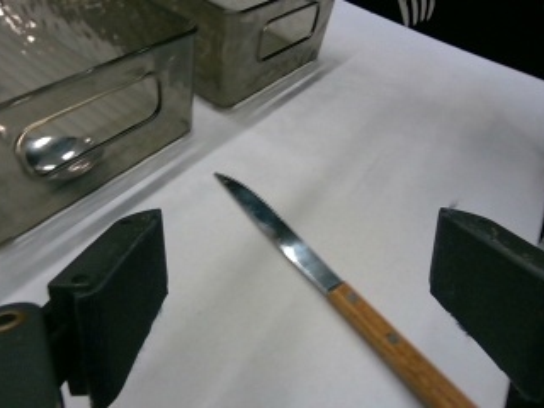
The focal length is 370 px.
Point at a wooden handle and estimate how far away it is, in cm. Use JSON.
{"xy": [436, 391], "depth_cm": 16.3}
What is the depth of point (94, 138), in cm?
24.1
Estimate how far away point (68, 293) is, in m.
0.06
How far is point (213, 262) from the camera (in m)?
0.20
